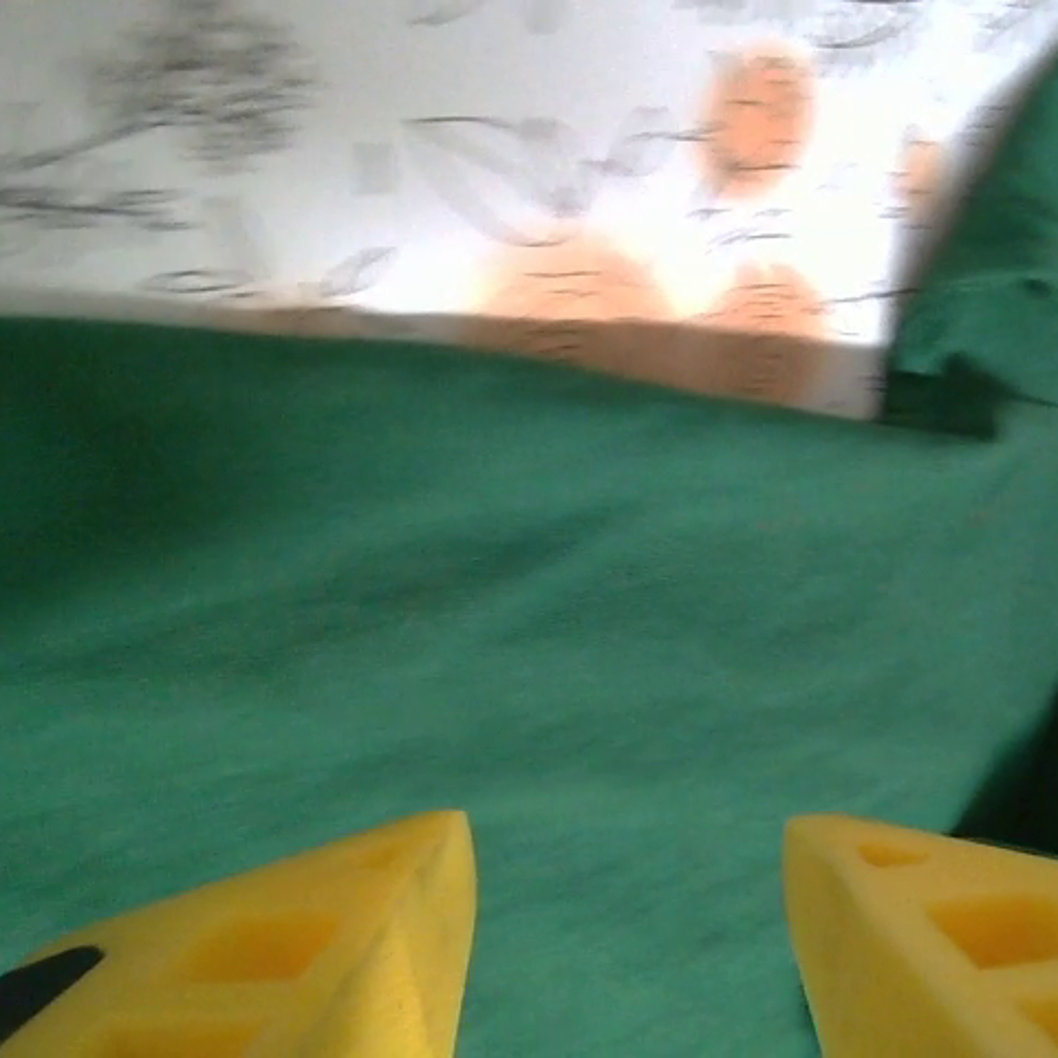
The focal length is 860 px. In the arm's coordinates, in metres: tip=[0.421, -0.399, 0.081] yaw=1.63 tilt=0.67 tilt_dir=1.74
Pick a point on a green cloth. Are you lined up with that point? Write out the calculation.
Green cloth: pixel (281, 596)
Spot straight below the gripper: (449, 655)
Offset right in the image ≈ -0.022 m
Offset up in the image ≈ 0.017 m
Image right, in the arm's axes = (cos(yaw), sin(yaw)) = (cos(1.63), sin(1.63)) = (-0.059, 0.998)
Image up, in the arm's axes = (-sin(yaw), cos(yaw)) = (-0.998, -0.059)
Move = offset right * image right + offset up * image up = -0.022 * (-0.059, 0.998) + 0.017 * (-0.998, -0.059) = (-0.016, -0.023) m
Goal = tip + move = (0.421, -0.399) + (-0.016, -0.023) = (0.405, -0.422) m
Length of the move = sqrt((-0.016)^2 + (-0.023)^2) = 0.028 m
Lined up (within 0.02 m)? 0.028 >= 0.02, so no
